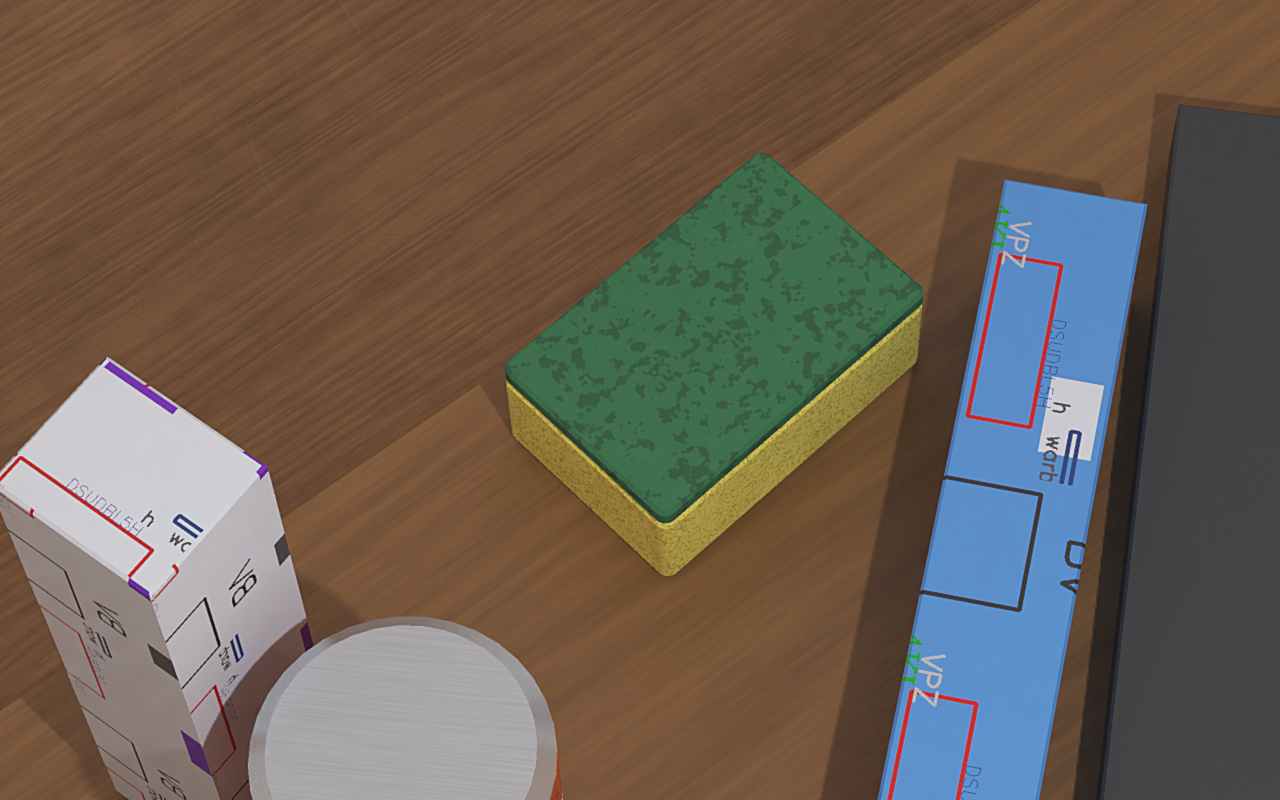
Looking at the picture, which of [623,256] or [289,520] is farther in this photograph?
[623,256]

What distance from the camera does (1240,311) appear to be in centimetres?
91.5

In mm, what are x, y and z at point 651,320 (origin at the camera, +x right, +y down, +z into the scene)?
(3, -20, 904)

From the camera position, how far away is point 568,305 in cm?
188.1

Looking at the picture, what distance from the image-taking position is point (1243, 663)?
86.9 centimetres

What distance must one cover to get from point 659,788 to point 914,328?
13.6 centimetres

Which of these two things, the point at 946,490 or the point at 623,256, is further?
the point at 623,256

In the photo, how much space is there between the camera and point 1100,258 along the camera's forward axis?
2.947ft

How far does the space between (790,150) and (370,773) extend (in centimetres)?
119.3

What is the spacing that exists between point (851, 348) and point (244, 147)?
107.5 cm

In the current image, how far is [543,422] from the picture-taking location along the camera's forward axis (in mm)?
902

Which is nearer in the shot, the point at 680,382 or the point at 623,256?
the point at 680,382

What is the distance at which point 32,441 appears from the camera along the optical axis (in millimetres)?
742

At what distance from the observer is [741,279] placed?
0.909m

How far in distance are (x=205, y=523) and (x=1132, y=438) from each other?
0.292 m

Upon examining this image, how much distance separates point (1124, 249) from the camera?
899mm

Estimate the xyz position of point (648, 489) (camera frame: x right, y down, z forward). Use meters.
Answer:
(0.002, 0.022, 0.882)

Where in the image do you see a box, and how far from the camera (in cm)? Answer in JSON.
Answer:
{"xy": [157, 582], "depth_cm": 72.6}
